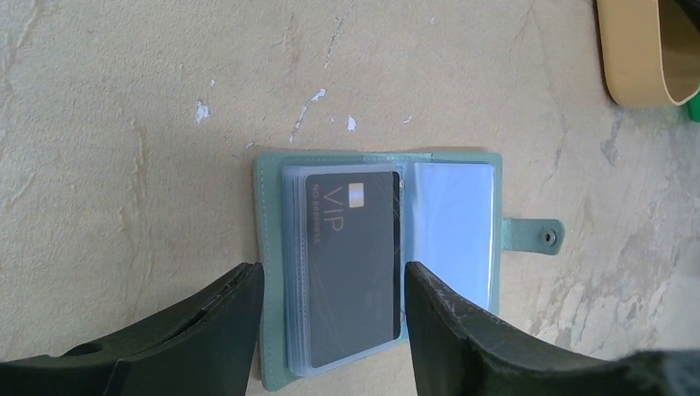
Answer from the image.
Along the camera's viewing axis, point x=231, y=359 is eleven centimetres out.
Point x=320, y=267 has a depth from the camera of eighteen centimetres.
The straight-line distance between point x=320, y=267 and point x=479, y=204 is eleven centimetres.
The distance between the lens and point x=663, y=192 is forty-two centimetres.
Point x=230, y=234 and point x=205, y=299 differ in depth, and the closer of them is point x=205, y=299.
